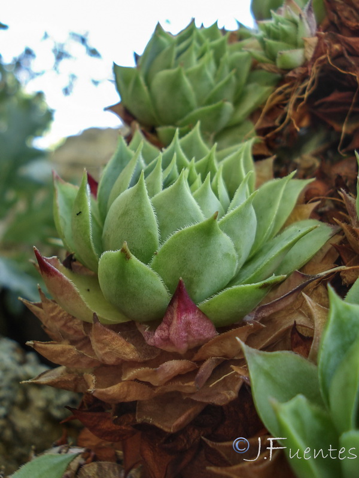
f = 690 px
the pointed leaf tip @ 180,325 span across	0.6 inches.
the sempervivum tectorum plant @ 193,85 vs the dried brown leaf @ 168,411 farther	The sempervivum tectorum plant.
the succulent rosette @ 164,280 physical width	3.3 inches.
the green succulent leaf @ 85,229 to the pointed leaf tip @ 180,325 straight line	1.6 inches.
